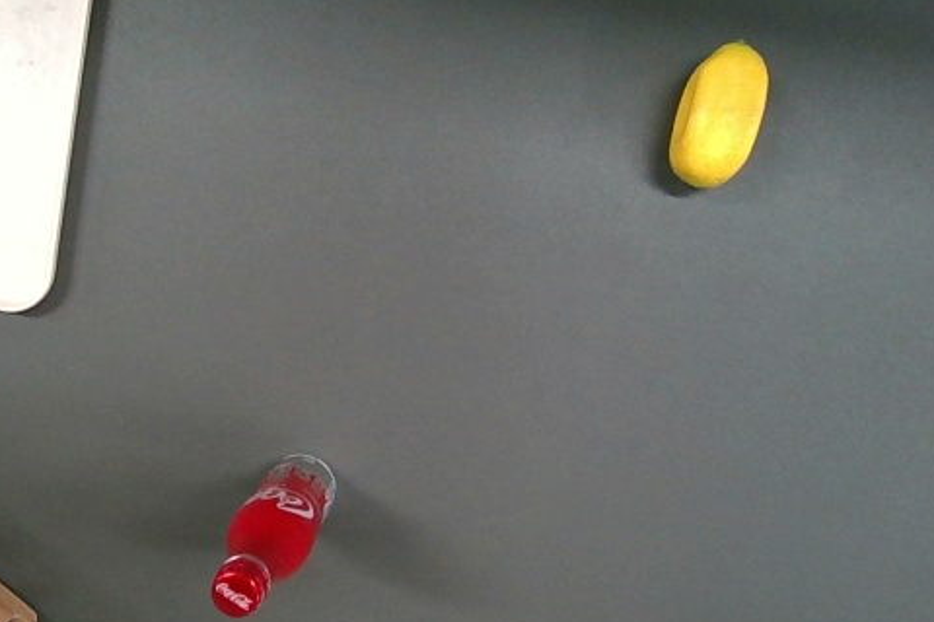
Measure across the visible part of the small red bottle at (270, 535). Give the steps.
Real size ≈ 5.0 cm
Opposite edges: (235, 515), (306, 556)
Apparent size = √((306 − 235)² + (556 − 515)²) = 82 px
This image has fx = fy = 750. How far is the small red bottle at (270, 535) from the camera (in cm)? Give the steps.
Depth = focal length × real size ÷ apparent size = 750 × 5.0 ÷ 82 = 45.7 cm
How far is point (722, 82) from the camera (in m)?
0.461
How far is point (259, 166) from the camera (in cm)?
53.2
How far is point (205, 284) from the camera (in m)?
0.552
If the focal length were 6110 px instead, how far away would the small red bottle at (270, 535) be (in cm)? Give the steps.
Depth = focal length × real size ÷ apparent size = 6110 × 5.0 ÷ 82 = 372.6 cm
